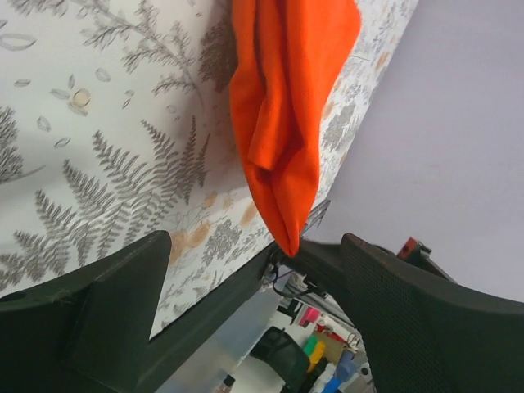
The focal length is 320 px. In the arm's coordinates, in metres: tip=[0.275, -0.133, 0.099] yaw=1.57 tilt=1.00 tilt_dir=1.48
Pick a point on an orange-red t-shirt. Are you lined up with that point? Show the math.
Orange-red t-shirt: pixel (286, 123)
Where the gripper would land if lowered straight down: (122, 162)
Offset right in the picture ≈ 0.071 m
Offset up in the picture ≈ 0.005 m
Picture right, in the arm's axes = (cos(yaw), sin(yaw)) = (cos(1.57), sin(1.57)) = (0.001, 1.000)
Picture up, in the arm's axes = (-sin(yaw), cos(yaw)) = (-1.000, 0.001)
Move = offset right × picture right + offset up × picture up = 0.071 × (0.001, 1.000) + 0.005 × (-1.000, 0.001) = (-0.005, 0.071) m
New position = tip + move = (0.275, -0.133) + (-0.005, 0.071) = (0.270, -0.062) m
Length of the move = √((-0.005)² + 0.071²) = 0.071 m
Lined up (within 0.02 m)? 0.071 ≥ 0.02, so no
